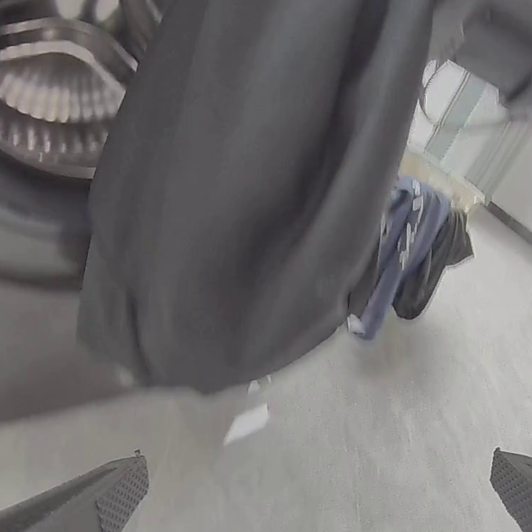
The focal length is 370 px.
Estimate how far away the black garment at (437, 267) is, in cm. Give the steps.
Real span ≈ 25.6 cm
Opposite edges: (404, 318), (467, 225)
Span in the image = √((467 - 404)² + (318 - 225)²) = 112 px
Depth = focal length · real span / span in the image = 370 · 25.6 / 112 = 84.6 cm
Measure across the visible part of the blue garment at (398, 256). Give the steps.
Real span ≈ 31.3 cm
Opposite edges: (365, 340), (427, 185)
Span in the image = √((427 - 365)² + (340 - 185)²) = 167 px
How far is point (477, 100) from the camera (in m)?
1.71
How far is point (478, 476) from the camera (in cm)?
63.5
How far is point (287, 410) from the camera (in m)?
0.60
